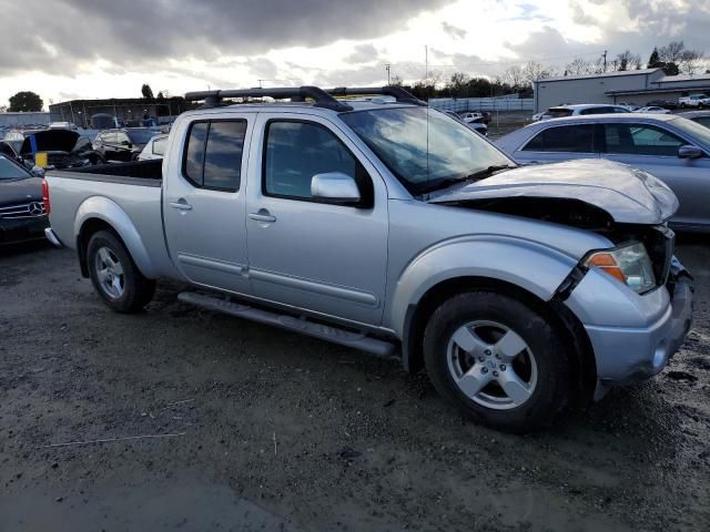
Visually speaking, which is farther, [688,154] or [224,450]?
[688,154]

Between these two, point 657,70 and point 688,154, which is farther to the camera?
point 657,70

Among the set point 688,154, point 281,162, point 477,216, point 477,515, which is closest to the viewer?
point 477,515

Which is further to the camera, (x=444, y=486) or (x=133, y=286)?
(x=133, y=286)

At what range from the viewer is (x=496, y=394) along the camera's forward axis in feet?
10.9

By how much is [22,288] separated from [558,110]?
16337 millimetres

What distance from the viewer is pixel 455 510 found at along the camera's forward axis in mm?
2727

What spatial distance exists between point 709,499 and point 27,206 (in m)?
8.37

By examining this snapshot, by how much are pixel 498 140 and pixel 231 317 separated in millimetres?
4685

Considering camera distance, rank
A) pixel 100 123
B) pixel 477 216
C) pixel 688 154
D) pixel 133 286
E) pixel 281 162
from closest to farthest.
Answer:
pixel 477 216 < pixel 281 162 < pixel 133 286 < pixel 688 154 < pixel 100 123

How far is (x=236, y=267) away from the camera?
4.32 m

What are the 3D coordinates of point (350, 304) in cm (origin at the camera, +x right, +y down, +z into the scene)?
(-3, 24, 374)

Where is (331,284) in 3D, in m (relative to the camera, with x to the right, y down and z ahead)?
(-0.15, 0.12, 3.79)

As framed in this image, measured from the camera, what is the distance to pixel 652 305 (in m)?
2.90

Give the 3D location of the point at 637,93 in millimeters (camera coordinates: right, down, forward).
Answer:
(24868, -15194, 52250)

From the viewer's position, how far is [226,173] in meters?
4.34

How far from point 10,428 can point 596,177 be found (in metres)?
3.83

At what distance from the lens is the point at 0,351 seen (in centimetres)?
484

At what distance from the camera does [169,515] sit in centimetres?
279

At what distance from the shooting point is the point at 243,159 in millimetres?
4203

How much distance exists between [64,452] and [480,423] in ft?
7.71

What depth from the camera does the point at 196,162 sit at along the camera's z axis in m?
4.59

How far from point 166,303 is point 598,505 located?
4426 millimetres
